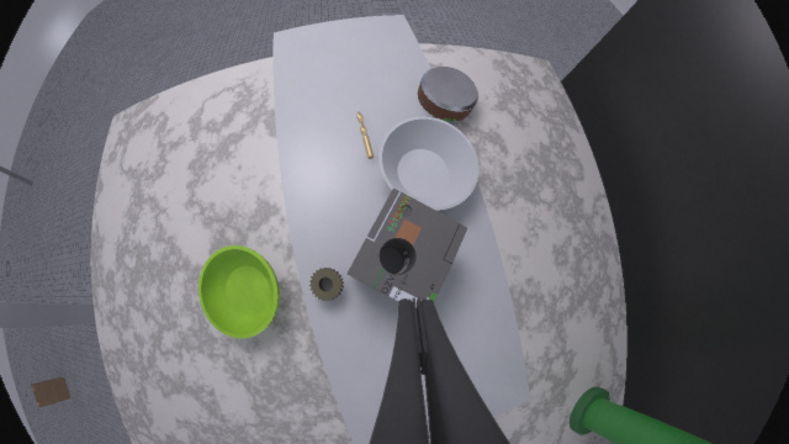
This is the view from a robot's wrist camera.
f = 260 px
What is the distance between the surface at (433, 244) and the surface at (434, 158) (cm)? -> 14.5
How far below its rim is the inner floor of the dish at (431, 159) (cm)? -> 3.8
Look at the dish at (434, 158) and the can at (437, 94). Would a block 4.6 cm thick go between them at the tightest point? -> no
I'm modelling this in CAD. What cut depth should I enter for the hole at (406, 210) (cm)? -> 0.4
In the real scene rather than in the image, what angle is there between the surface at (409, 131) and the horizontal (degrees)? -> 60
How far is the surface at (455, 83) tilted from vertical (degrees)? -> 90
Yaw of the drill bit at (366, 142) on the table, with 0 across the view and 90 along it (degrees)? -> 75
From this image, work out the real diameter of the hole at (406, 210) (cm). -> 1.1
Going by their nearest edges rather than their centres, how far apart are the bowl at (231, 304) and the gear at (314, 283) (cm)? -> 3.3
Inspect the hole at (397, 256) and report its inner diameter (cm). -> 3.2
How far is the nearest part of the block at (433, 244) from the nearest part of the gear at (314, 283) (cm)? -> 0.9
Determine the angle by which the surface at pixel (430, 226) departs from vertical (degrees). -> 90
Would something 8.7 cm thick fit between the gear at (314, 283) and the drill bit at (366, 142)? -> yes
